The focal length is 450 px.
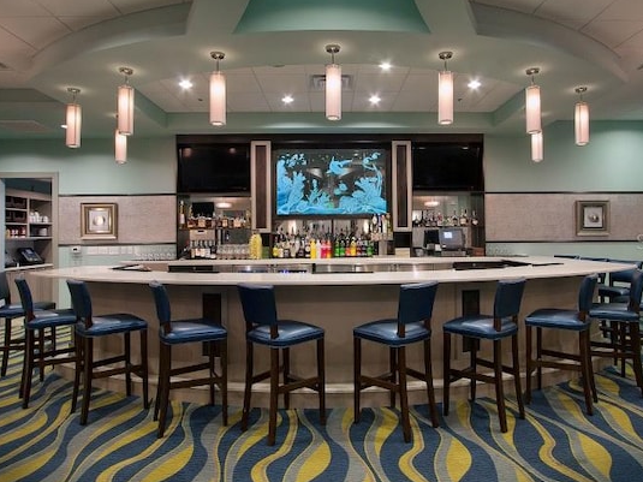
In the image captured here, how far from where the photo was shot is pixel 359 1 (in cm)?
366

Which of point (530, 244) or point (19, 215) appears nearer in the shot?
point (530, 244)

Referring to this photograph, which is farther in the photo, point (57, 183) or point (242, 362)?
point (57, 183)

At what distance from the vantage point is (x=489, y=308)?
12.2 ft

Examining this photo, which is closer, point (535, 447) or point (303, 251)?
point (535, 447)

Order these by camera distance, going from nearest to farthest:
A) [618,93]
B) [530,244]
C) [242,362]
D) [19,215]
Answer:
[242,362] < [618,93] < [530,244] < [19,215]

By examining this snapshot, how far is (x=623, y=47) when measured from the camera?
453cm

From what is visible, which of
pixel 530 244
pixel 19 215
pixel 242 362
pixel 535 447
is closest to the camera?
pixel 535 447

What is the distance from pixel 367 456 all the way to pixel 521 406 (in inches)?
48.8

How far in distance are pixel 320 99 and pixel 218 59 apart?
7.36 ft

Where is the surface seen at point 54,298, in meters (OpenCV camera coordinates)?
(-4.45, 0.96, 7.66)

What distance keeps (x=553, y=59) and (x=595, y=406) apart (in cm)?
316

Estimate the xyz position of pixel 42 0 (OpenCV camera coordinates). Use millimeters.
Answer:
(-2308, -1994, 3809)

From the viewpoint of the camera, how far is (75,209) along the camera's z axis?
751cm

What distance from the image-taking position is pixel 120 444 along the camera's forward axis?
9.84ft

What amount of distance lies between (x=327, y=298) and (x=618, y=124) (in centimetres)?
662

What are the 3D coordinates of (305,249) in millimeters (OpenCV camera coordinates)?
(-247, 136, 7219)

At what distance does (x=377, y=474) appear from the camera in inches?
99.7

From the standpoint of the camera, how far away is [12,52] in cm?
475

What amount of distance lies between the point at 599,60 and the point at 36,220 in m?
10.2

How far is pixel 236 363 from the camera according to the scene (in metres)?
3.62

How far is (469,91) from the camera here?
5.87 meters

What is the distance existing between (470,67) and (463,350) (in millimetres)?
2799
